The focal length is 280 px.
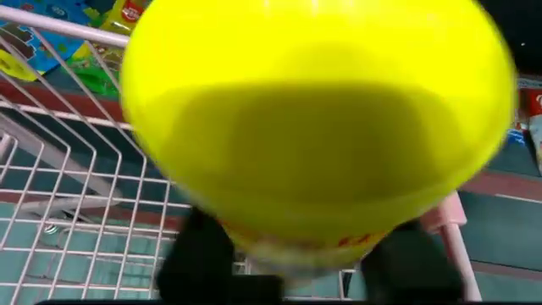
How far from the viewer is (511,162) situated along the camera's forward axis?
439mm

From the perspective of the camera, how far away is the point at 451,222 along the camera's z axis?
17.4 cm

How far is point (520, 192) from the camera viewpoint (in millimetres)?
447

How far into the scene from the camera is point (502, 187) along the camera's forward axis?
1.439ft

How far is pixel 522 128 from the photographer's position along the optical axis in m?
0.466

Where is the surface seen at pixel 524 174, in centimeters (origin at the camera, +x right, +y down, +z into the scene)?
(39.1, 2.8, 43.4)

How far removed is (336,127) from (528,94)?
1.968 ft

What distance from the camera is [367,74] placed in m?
0.051

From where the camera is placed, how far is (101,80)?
1.275 feet

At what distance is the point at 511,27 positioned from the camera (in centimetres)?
52.1

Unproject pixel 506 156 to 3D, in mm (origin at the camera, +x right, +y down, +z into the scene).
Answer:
(370, 1, 442)

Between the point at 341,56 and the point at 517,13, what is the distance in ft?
2.184

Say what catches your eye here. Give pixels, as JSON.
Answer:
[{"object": "lid", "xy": [318, 127]}]
